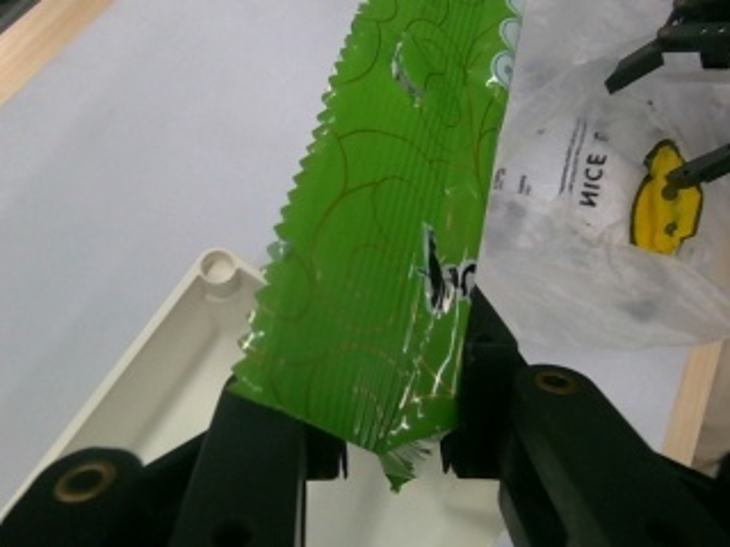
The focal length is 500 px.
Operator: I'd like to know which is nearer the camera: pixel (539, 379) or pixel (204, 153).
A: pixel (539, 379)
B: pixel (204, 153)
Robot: A: pixel (539, 379)
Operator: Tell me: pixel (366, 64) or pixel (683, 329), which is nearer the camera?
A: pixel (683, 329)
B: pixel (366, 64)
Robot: B: pixel (366, 64)
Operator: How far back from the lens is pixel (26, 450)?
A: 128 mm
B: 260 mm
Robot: B: 260 mm
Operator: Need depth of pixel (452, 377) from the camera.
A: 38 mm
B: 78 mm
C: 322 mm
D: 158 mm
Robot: B: 78 mm
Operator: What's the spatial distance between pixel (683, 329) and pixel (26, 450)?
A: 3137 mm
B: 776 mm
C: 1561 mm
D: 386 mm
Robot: D: 386 mm
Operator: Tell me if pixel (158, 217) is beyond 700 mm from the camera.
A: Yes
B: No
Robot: B: No
